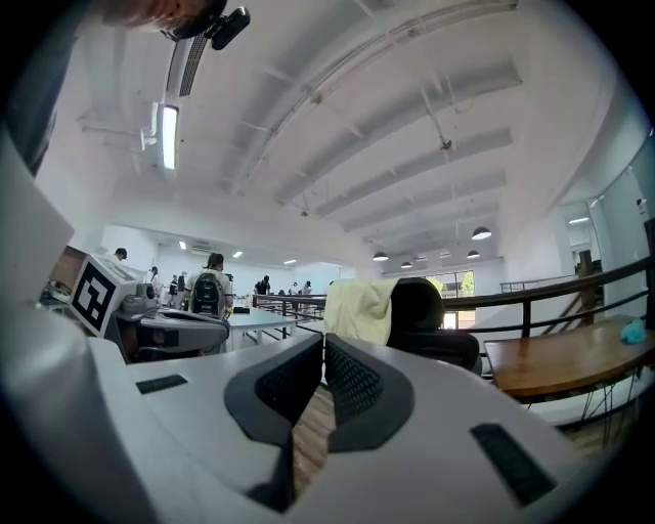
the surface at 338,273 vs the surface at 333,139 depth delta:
3.63m
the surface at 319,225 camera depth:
5.11m
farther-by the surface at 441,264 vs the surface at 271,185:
1.97m
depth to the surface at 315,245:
5.00m
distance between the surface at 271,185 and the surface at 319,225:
2.07m
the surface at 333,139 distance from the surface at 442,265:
5.99m
